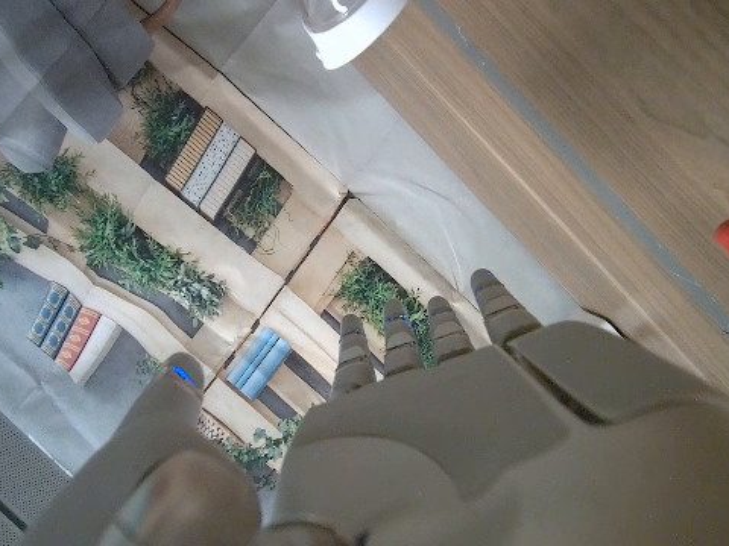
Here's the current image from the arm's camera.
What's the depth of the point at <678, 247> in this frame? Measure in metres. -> 0.219
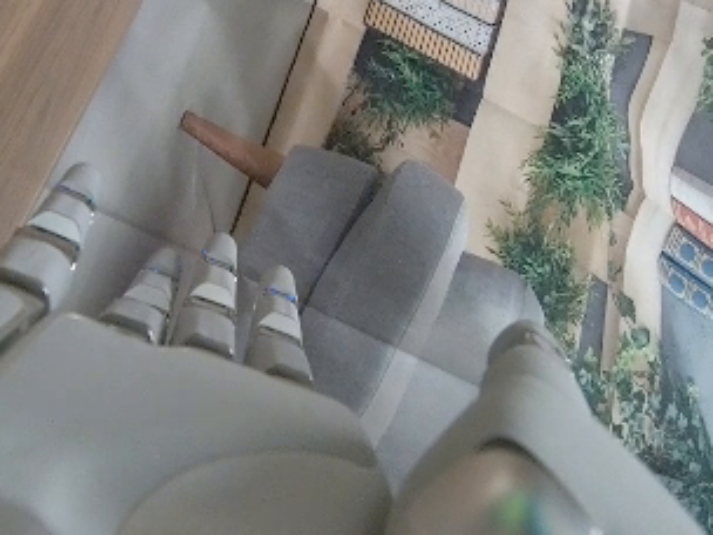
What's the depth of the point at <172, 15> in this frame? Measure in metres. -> 0.442
